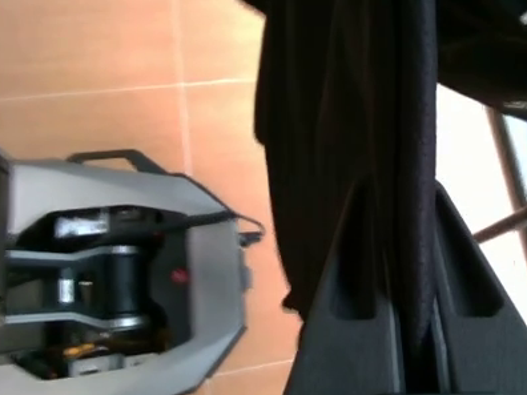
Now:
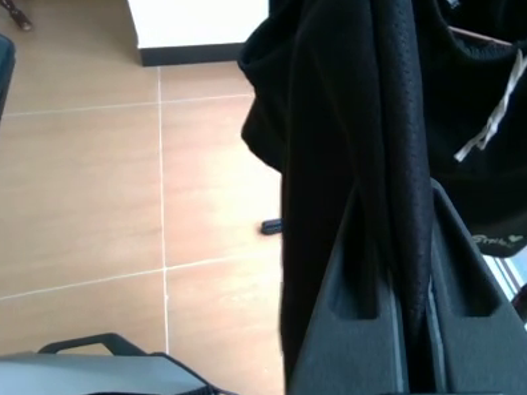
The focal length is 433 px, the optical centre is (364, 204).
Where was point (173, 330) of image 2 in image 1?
[192, 149]
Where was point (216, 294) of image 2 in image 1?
[234, 117]
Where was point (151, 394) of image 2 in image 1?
[175, 211]
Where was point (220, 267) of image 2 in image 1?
[237, 89]
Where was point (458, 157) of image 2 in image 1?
[525, 19]
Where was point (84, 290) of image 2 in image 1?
[100, 99]
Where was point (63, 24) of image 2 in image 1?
out of view
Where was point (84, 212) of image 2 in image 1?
[89, 10]
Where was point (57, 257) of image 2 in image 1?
[68, 60]
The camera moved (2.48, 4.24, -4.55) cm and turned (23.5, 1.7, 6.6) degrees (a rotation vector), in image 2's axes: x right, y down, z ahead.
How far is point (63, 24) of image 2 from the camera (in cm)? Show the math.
Match in image 1: out of view, so can't triangulate
Depth by eye: about 203.9 cm
